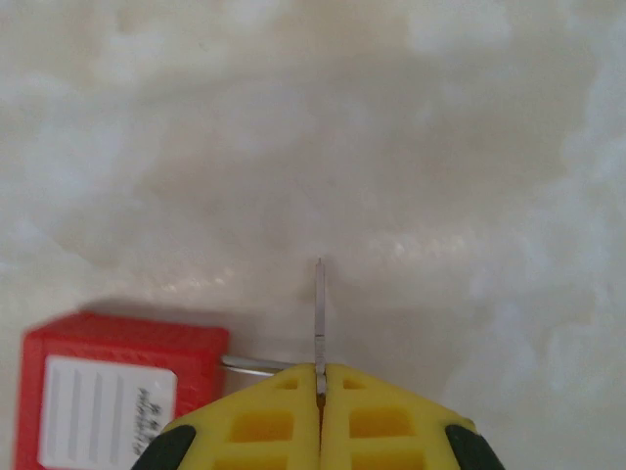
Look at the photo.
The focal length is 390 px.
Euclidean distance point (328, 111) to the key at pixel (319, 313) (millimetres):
56
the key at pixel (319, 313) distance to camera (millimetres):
109
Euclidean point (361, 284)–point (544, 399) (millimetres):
64
